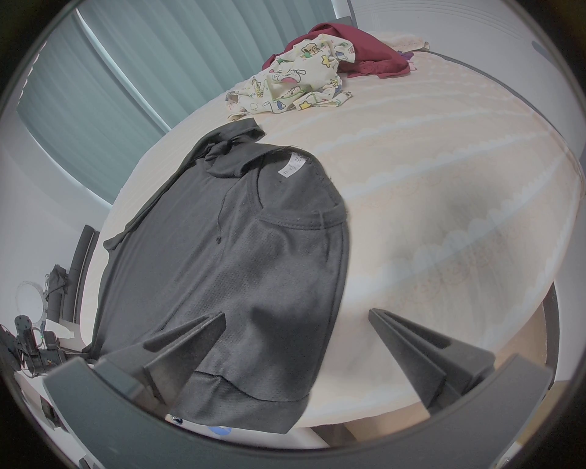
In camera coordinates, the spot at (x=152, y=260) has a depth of 0.193 metres.
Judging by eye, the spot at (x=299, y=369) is 0.082 metres from the camera.
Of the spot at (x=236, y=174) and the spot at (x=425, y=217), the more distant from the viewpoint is the spot at (x=236, y=174).
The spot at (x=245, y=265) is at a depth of 0.128 metres.
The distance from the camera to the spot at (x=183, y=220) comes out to 0.201 metres.
